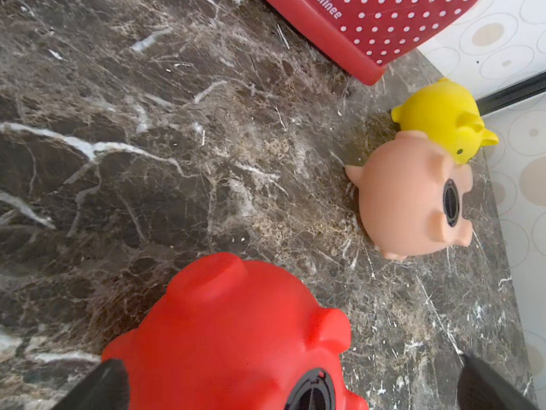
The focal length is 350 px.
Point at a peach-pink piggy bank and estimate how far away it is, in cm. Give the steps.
Pixel: (411, 183)
Edge pixels: (359, 204), (472, 180)
Size in pixels = √((472 - 359)² + (204 - 180)²) = 116 px
True size ≈ 11.6 cm
Depth = focal length · true size / size in pixels = 350 · 11.6 / 116 = 35.0 cm
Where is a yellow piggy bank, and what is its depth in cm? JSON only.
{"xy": [439, 111], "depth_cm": 45.4}
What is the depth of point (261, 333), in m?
0.148
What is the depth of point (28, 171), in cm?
18.7
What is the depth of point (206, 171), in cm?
26.6
